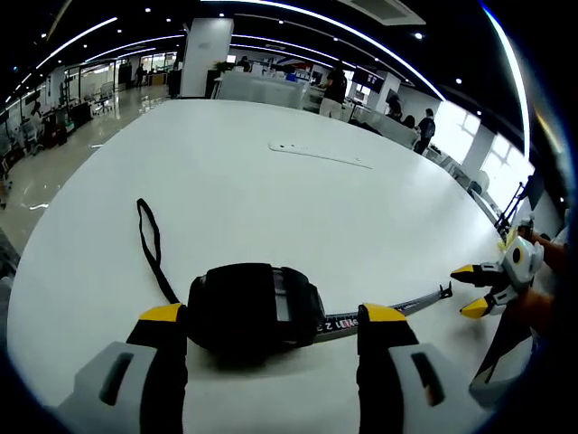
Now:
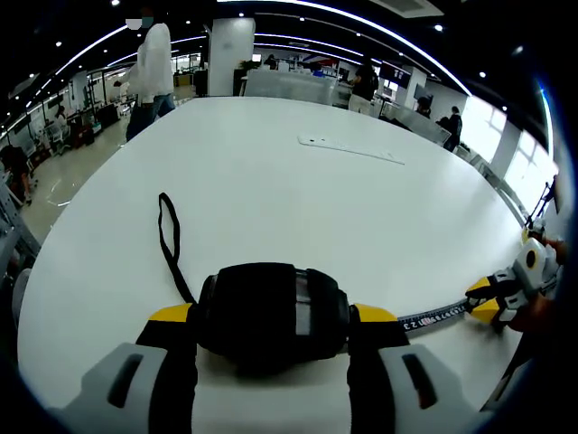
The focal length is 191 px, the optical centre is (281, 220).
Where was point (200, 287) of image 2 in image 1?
[187, 288]
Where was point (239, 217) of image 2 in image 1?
[215, 221]
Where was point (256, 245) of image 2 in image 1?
[233, 248]
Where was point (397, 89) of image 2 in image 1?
[370, 94]
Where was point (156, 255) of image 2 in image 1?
[138, 260]
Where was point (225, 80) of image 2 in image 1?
[198, 81]
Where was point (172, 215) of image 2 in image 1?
[152, 221]
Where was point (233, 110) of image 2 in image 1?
[206, 114]
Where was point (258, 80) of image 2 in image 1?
[231, 82]
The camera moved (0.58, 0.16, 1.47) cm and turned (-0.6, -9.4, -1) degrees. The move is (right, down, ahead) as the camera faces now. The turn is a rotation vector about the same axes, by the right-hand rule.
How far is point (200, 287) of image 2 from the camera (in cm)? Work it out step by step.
In image 1: (187, 288)
Lens distortion: too large to triangulate
Depth ≈ 14.8 cm
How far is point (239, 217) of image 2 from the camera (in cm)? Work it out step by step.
In image 1: (215, 221)
Lens distortion: small
With the camera's turn undone = (215, 221) rotated by (0.6, 9.4, 1) degrees = (248, 218)
Parallax in x = 248 − 239 = 9 px, too small to triangulate
Depth ≈ 21.2 cm
